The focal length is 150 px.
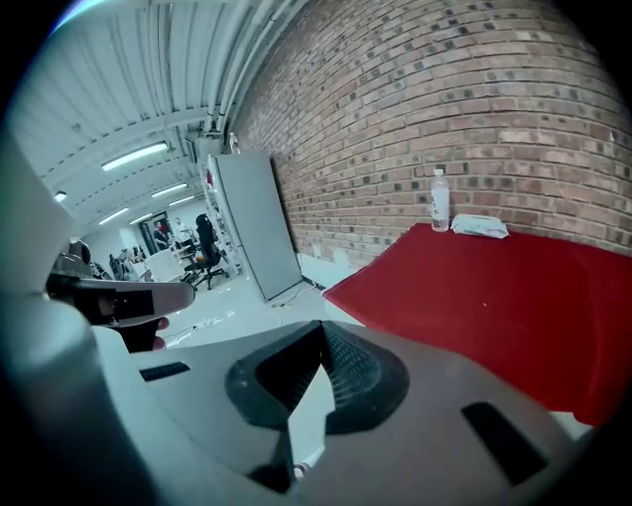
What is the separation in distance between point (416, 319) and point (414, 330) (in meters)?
0.022

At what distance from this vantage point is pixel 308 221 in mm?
1318

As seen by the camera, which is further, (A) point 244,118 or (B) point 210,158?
(A) point 244,118

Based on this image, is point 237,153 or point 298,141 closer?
point 298,141

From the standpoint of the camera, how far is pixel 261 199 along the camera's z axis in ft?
4.299

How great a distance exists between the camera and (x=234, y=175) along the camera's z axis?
3.660ft

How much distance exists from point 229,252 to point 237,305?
117.5cm

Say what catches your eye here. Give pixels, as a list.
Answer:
- desk [495,288]

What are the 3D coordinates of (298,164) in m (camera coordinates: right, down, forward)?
(-0.147, -0.713, 1.095)

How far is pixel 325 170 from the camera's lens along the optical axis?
2.998 feet

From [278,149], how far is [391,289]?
1.480 m

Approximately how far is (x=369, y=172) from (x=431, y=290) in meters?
0.677

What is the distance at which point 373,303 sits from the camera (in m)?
0.254

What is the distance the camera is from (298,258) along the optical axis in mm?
1715

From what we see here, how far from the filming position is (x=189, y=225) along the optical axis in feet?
12.259

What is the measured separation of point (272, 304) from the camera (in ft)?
4.902

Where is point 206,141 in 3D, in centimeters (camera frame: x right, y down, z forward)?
(-207.2, -207.2, 205.5)

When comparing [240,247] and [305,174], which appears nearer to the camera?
[305,174]
